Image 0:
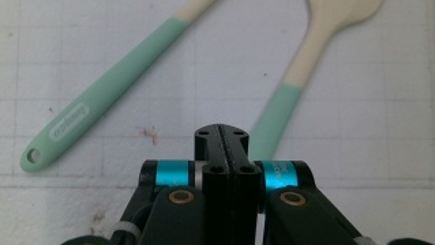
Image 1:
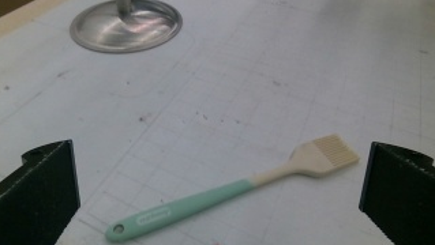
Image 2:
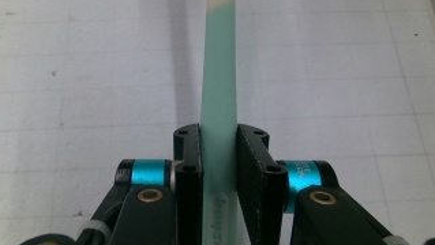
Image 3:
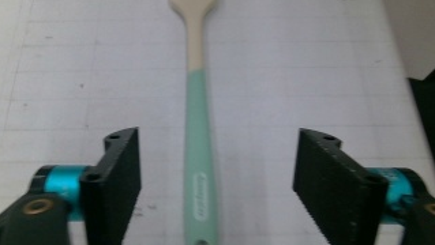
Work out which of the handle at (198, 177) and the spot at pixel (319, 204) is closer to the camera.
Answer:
The spot at pixel (319, 204)
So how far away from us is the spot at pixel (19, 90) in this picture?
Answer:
Approx. 6.7in
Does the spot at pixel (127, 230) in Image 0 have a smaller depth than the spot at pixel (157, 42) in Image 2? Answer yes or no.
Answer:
Yes
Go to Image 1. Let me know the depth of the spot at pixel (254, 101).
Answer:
Approx. 11.8in
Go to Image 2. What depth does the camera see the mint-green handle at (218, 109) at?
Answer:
Approx. 3.6in
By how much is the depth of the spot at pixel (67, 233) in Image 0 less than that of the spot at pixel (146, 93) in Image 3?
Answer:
1.4in
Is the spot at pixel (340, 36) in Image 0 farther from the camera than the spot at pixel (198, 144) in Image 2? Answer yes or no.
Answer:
Yes
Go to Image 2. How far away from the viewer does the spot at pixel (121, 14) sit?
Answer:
Approx. 6.0in
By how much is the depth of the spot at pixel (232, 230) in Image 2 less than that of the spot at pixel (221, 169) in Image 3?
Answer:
2.6in
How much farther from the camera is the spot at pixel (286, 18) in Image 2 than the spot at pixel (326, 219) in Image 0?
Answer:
3.8in
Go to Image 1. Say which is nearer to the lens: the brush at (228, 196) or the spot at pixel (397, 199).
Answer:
The spot at pixel (397, 199)
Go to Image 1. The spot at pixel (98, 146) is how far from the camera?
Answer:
Approx. 9.6in
